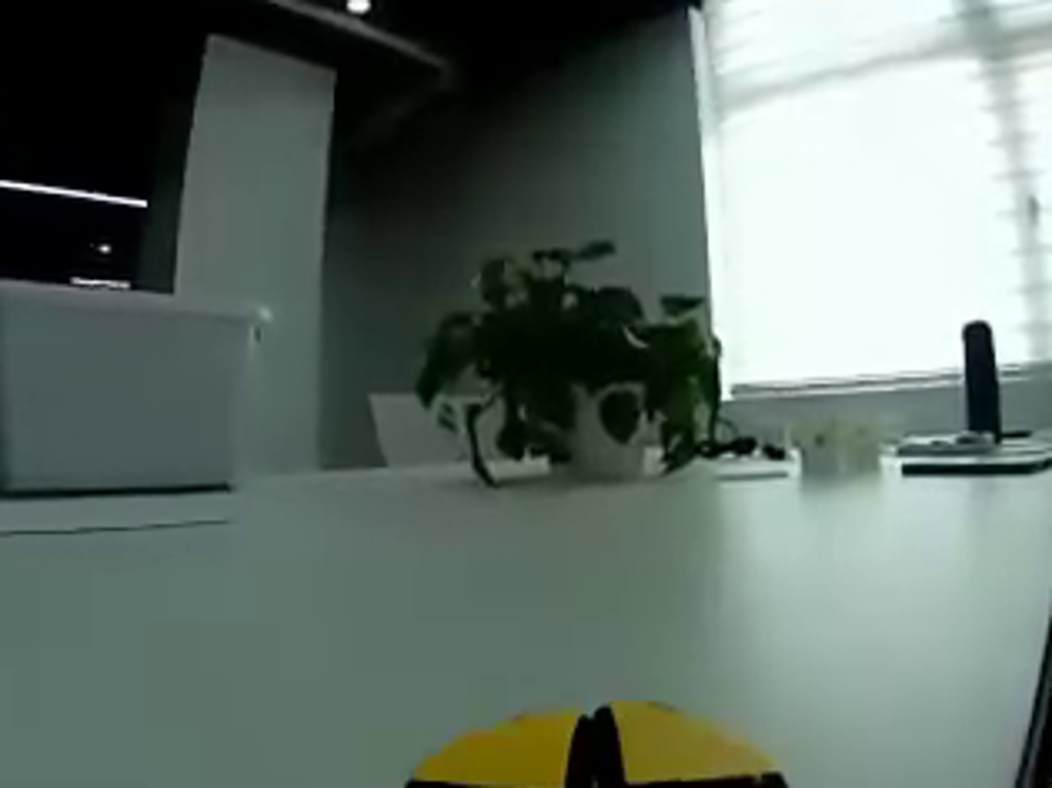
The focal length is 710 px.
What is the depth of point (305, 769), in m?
0.131
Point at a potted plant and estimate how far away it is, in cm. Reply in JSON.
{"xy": [562, 355], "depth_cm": 93.4}
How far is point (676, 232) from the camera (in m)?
2.562
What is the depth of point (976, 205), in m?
1.948
